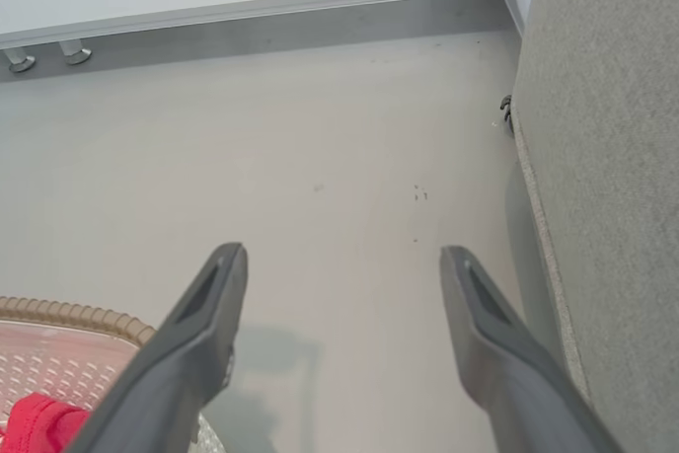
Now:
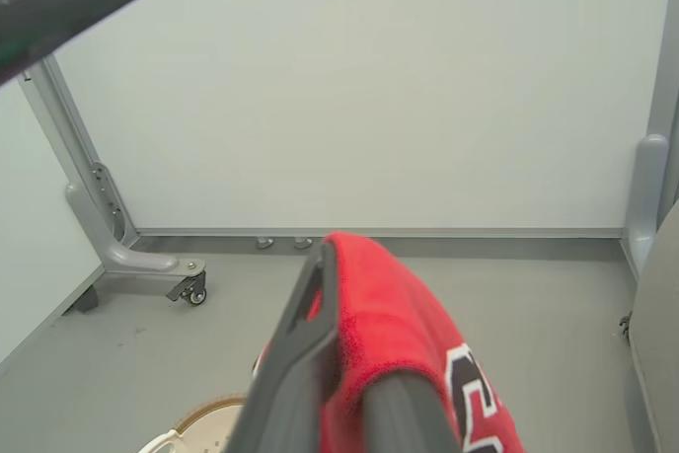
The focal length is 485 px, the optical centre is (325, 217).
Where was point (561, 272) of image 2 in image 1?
[426, 52]
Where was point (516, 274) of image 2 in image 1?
[368, 61]
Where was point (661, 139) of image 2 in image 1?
out of view
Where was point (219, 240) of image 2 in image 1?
out of view
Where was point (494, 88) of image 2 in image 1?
out of view
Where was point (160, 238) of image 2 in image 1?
out of view
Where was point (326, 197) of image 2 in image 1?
out of view
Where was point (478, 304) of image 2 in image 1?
[314, 107]
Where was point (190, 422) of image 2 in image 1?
out of view
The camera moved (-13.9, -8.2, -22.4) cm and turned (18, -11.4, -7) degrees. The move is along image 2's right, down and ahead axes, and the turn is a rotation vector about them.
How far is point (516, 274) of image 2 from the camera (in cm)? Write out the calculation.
In image 1: (368, 61)
Lens distortion: small
Corrected for the turn = (368, 61) rotated by (-18, 11.4, 7) degrees = (474, 228)
Disparity in y = 228 - 274 = -46 px
Pixels from centre = 228 - 217 = 11 px
Depth = (focal length * move down - pixels from centre * move ahead) / disparity = (485 * (-8.2) - 11 * (-22.4)) / (-46) = (-3977 - (-246.4)) / (-46) = -3730.6 / (-46) = 81.1 cm
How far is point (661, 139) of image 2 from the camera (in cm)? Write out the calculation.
In image 1: out of view, so can't triangulate
Estimated depth ≈ 64.3 cm
